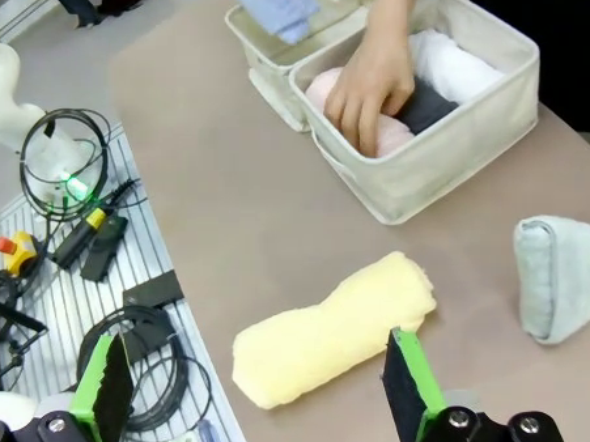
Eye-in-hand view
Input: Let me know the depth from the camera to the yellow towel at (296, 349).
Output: About 49.2 centimeters from the camera.
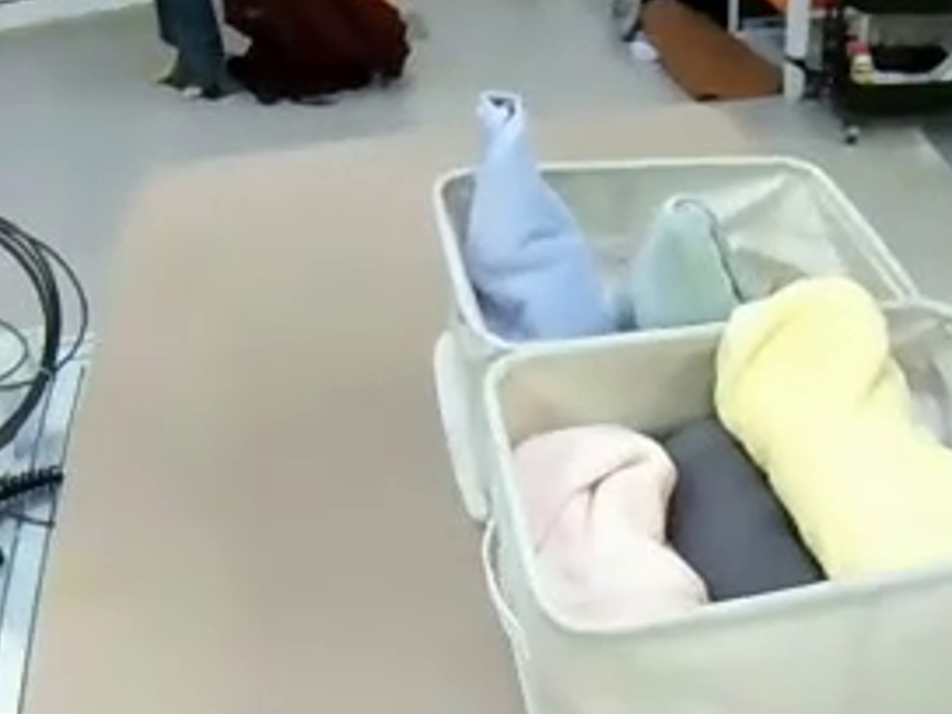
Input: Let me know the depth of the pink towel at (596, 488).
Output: About 65.8 centimeters from the camera.
